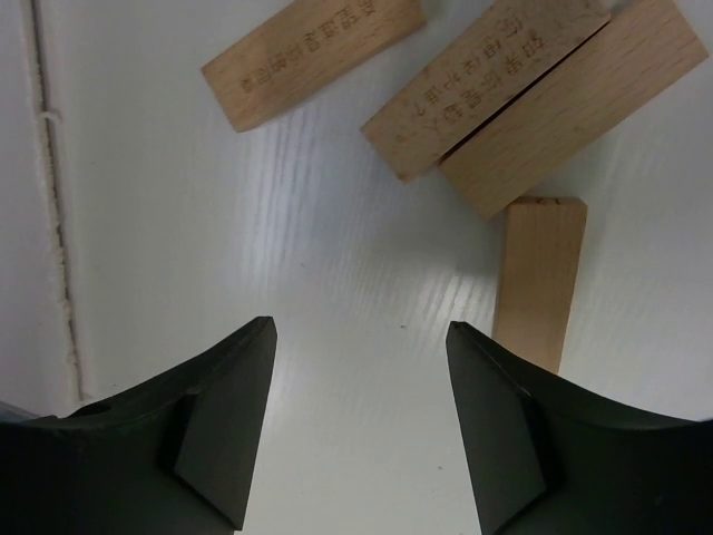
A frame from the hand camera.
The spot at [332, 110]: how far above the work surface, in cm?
About 0.0 cm.

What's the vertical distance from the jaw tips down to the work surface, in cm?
About 3.4 cm.

